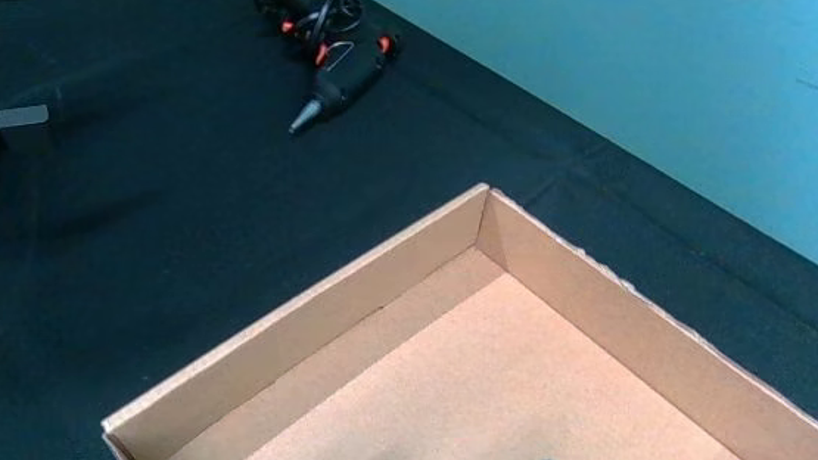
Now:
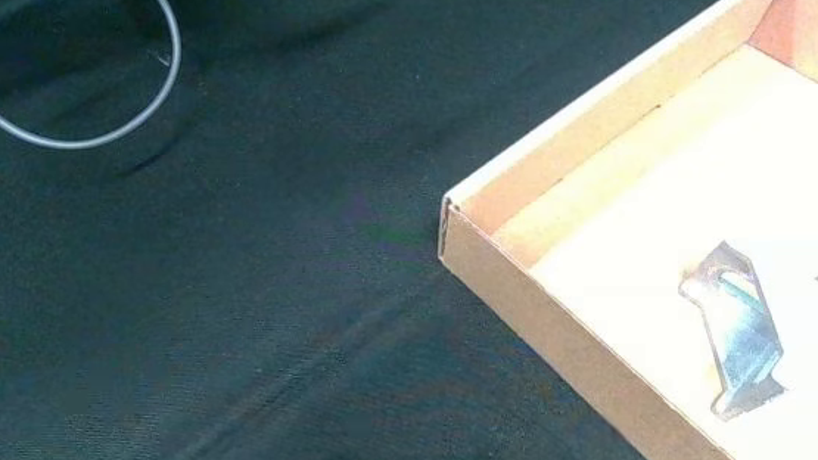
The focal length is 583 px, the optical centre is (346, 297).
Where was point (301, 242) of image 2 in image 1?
[5, 446]
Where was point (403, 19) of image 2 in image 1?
[171, 210]
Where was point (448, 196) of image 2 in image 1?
[104, 424]
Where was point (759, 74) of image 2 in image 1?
[479, 277]
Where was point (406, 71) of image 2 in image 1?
[159, 263]
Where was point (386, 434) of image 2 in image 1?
out of view
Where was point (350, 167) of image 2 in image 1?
[77, 364]
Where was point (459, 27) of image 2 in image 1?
[221, 219]
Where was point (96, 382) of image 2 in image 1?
out of view
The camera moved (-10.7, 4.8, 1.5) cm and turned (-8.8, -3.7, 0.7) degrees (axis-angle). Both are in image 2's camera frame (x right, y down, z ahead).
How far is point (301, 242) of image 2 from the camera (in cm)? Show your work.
In image 1: (5, 446)
Lens distortion: small
With the camera's turn undone = (5, 446) rotated by (8.8, 3.7, -0.7) degrees = (63, 354)
Parallax in x = 63 - 301 = -238 px
Pixels from centre = 63 - 346 = -283 px
Depth = (focal length · move right - pixels from centre · move ahead) / parallax = (583 · (-10.7) - (-283) · 1.5) / (-238) = (-6238.1 - (-424.5)) / (-238) = -5813.6 / (-238) = 24.4 cm
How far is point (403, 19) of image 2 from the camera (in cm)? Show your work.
In image 1: (171, 210)
Lens distortion: small
With the camera's turn undone = (171, 210) rotated by (8.8, 3.7, -0.7) degrees = (204, 120)
Parallax in x = 204 - 403 = -199 px
Pixels from centre = 204 - 346 = -142 px
Depth = (focal length · move right - pixels from centre · move ahead) / parallax = (583 · (-10.7) - (-142) · 1.5) / (-199) = (-6238.1 - (-213)) / (-199) = -6025.1 / (-199) = 30.3 cm
